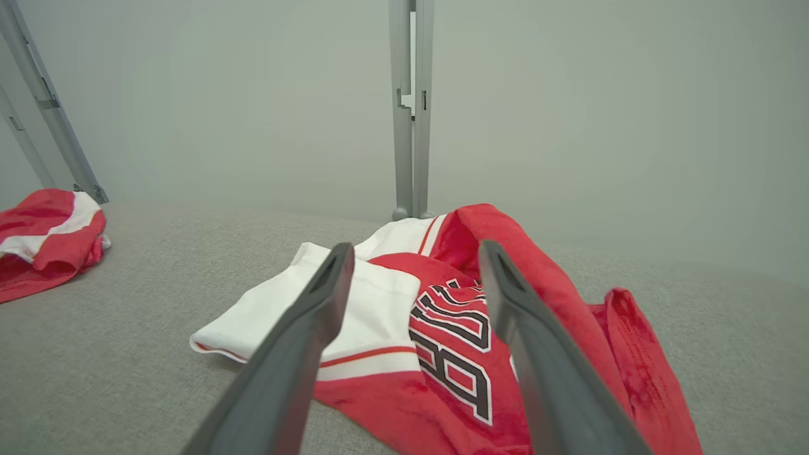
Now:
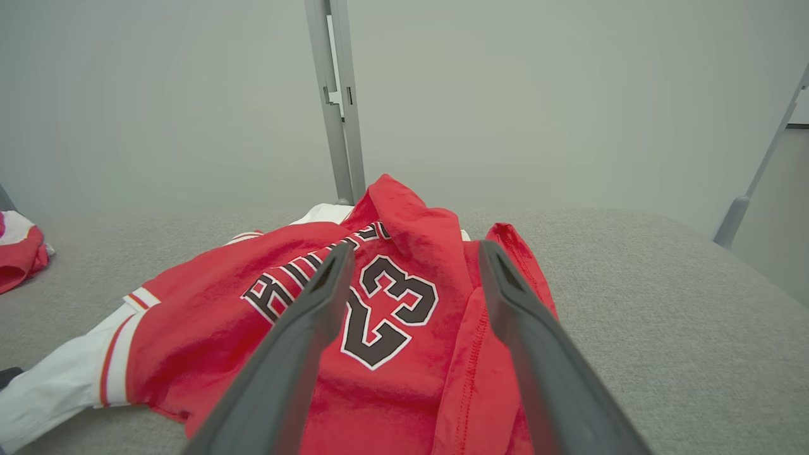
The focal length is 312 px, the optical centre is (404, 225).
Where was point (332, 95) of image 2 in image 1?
[405, 97]
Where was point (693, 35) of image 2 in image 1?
out of view
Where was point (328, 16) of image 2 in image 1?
[412, 13]
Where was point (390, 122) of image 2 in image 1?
[465, 132]
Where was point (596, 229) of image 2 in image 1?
[732, 305]
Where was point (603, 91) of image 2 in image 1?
[730, 118]
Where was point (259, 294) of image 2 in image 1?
hidden
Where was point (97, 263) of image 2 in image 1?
[147, 265]
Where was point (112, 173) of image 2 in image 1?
[183, 158]
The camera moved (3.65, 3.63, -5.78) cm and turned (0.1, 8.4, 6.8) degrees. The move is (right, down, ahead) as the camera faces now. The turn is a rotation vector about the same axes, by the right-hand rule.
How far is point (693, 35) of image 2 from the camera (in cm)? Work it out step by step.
Same point in image 1: out of view, so can't triangulate
Depth by eye ≈ 58.5 cm
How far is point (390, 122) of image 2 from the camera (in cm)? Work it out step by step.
Same point in image 1: (465, 132)
Lens distortion: small
With the camera's turn undone = (465, 132) rotated by (-0.1, -8.4, -6.8) degrees = (407, 130)
Disparity in x = 407 − 390 = 17 px
Pixels from centre = 407 − 404 = 3 px
Depth = (focal length × move right − pixels from centre × move ahead) ÷ disparity = (312 × 3.65 − 3 × (-5.78)) ÷ 17 = (1138.8 − (-17.34)) ÷ 17 = 1156.14 ÷ 17 = 68.0 cm
